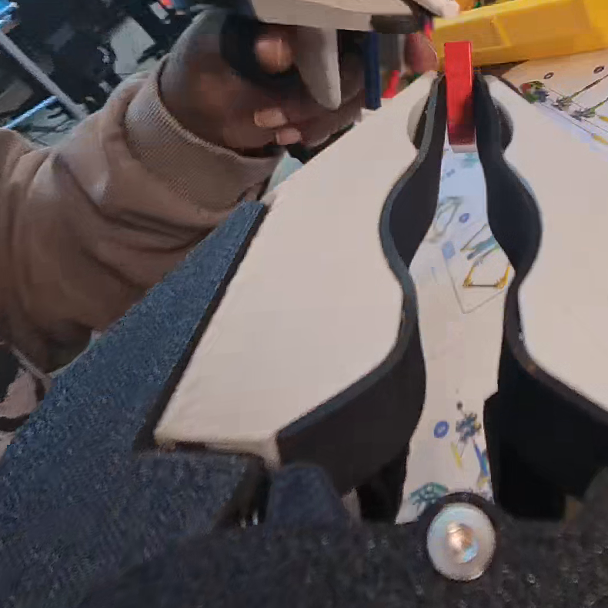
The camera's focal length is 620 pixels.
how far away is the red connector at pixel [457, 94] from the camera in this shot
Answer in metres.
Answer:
Its depth is about 0.125 metres.
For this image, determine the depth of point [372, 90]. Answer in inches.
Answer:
Maybe 9.2 inches.
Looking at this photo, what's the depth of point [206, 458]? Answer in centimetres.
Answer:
That's 7.2 centimetres.
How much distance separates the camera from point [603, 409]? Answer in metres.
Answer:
The depth is 0.065 metres.
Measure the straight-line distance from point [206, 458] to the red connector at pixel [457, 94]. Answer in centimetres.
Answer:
I'd say 8.9 centimetres.
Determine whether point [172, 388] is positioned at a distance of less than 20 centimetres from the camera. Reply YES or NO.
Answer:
YES
